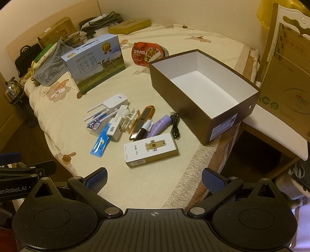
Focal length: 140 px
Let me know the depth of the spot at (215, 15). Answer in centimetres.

around 87.4 centimetres

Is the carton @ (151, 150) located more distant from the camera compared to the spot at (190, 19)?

no

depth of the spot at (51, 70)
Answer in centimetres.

around 86.7 centimetres

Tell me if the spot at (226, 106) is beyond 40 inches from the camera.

no

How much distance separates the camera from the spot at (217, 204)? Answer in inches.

around 2.3 inches

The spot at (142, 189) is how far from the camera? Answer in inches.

around 14.2 inches

